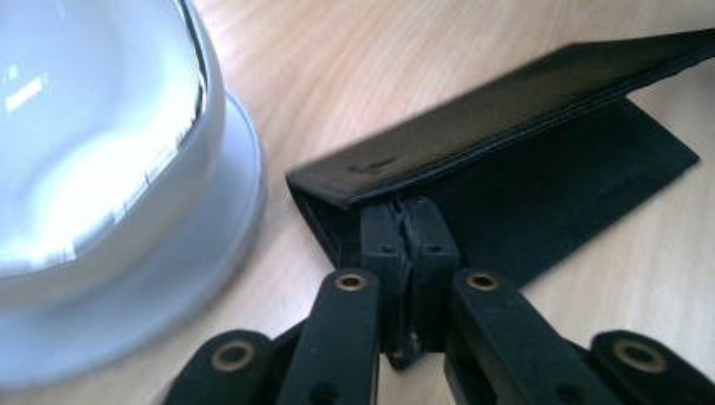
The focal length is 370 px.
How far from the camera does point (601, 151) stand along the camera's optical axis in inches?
7.71

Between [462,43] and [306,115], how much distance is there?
11.9 centimetres

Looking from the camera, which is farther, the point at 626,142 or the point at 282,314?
the point at 626,142

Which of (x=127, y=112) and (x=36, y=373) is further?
(x=127, y=112)

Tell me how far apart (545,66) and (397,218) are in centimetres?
17.7

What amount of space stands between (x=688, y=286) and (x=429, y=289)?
16.0 cm

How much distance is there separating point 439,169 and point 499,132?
0.022m

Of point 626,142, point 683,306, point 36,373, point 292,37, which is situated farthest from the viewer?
point 292,37

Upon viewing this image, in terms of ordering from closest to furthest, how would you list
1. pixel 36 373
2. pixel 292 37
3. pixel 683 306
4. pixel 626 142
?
pixel 36 373, pixel 683 306, pixel 626 142, pixel 292 37

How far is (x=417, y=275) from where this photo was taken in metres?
0.079

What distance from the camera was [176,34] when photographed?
134 millimetres

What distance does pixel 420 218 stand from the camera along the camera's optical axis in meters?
0.091

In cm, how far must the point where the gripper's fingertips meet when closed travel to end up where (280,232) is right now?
7.7

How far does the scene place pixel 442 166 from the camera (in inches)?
3.84

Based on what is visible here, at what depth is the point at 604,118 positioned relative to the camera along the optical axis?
206 millimetres

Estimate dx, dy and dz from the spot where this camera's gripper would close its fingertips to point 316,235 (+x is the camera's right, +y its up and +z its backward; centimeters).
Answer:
(-2.9, -0.8, -5.8)

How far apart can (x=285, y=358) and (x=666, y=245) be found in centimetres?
19.5

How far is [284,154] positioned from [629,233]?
17.7cm

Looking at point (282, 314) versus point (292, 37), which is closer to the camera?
point (282, 314)

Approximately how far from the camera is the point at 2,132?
159mm

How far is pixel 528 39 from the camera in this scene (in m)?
0.246

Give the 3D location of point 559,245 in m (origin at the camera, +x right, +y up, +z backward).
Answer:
(0.094, -0.020, -0.171)

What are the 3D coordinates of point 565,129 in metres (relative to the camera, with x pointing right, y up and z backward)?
(0.115, 0.041, -0.201)

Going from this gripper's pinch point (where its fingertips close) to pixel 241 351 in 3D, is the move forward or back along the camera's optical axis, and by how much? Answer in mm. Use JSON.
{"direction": "back", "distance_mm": 53}

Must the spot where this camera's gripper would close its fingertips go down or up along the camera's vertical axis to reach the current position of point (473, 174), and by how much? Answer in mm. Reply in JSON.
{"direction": "up", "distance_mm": 22}

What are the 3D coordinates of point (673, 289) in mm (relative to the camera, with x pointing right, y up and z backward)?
(142, -39, -163)

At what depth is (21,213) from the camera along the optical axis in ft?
0.517
